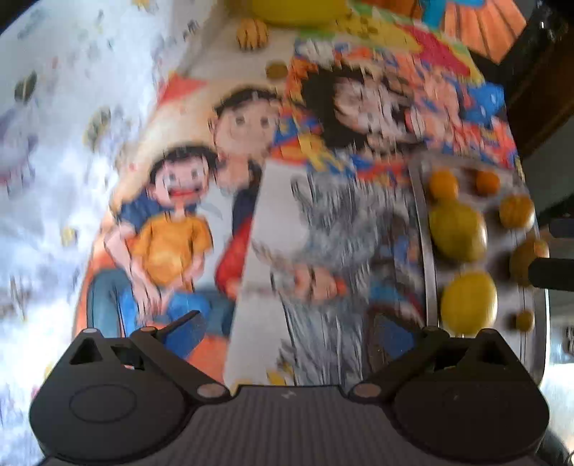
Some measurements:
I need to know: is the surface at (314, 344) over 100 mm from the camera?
Yes
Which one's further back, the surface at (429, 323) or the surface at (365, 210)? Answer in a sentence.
Out of the surface at (429, 323) and the surface at (365, 210), the one further from the camera is the surface at (365, 210).
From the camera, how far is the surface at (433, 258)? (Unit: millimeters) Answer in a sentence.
From the viewpoint of this photo, the surface at (433, 258) is 224 mm away.
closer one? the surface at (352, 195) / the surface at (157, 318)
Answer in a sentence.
Between the surface at (352, 195) and the surface at (157, 318), the one more in the foreground is the surface at (157, 318).
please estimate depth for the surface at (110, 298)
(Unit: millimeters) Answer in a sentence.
The surface at (110, 298) is at a depth of 195 mm.
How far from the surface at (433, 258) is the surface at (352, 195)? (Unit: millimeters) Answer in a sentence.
Between the surface at (352, 195) and the surface at (433, 258), the distance is 99 mm.
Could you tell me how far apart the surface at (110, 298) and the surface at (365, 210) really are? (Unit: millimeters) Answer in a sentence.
The distance separating the surface at (110, 298) and the surface at (365, 210) is roughly 247 mm.
